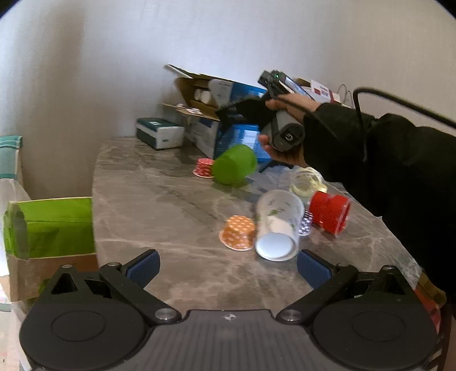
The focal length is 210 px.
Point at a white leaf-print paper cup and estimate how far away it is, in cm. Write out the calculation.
Pixel: (278, 227)
Edge pixels: (256, 225), (300, 226)
Size in the image = sqrt((300 - 256)^2 + (226 - 225)^2) = 44 px
True size ≈ 5.8 cm
Depth = focal length * true size / size in the image = 210 * 5.8 / 44 = 27.7 cm
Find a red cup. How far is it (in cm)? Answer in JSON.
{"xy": [330, 212], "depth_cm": 32.6}
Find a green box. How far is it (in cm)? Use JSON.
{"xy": [51, 225], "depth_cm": 25.6}
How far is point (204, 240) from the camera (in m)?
0.283
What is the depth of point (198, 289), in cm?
21.4
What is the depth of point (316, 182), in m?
0.417
